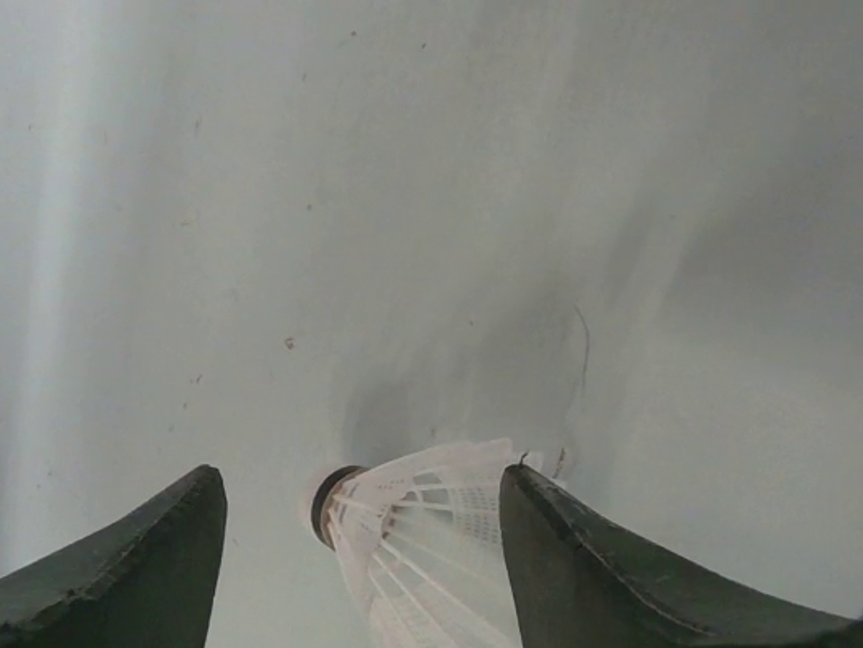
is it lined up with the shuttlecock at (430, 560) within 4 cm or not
No
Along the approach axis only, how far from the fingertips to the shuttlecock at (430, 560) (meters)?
Approximately 0.014 m
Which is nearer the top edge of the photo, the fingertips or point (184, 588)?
The fingertips
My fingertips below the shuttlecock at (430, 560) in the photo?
No
